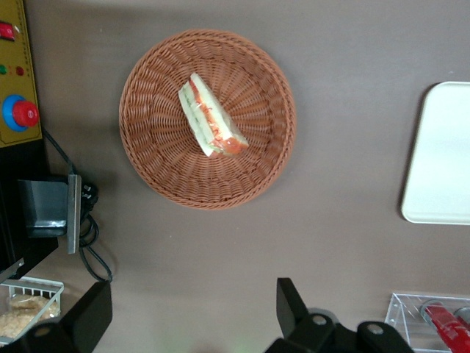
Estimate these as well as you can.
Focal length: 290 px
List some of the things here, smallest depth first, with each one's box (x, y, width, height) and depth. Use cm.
wrapped sandwich: [178, 73, 70, 84], 40.6 cm
yellow black control box: [0, 0, 42, 148], 44.8 cm
brown wicker basket: [120, 30, 176, 180], 52.4 cm
red can: [420, 301, 50, 52], 54.2 cm
white tray: [402, 82, 68, 143], 55.0 cm
packaged bread: [0, 294, 60, 44], 61.7 cm
white plastic basket: [0, 277, 64, 68], 62.1 cm
clear plastic bin: [385, 293, 85, 60], 64.0 cm

